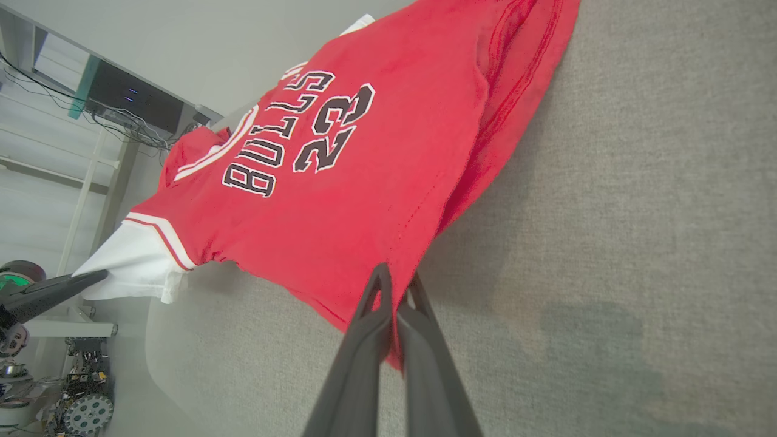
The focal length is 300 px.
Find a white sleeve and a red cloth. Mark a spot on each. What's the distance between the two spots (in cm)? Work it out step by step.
White sleeve: pixel (133, 255), depth ≈ 29.7 cm
Red cloth: pixel (368, 149), depth ≈ 22.5 cm
Offset across the image ≈ 25.7 cm
Depth offset = 29.7 - 22.5 = 7.2 cm
Total distance = sqrt(offset across the image^2 + depth offset^2) = sqrt(25.7^2 + 7.2^2) = 26.7 cm
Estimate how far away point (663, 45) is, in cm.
15.8
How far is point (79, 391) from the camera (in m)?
1.62
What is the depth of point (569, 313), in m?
0.15
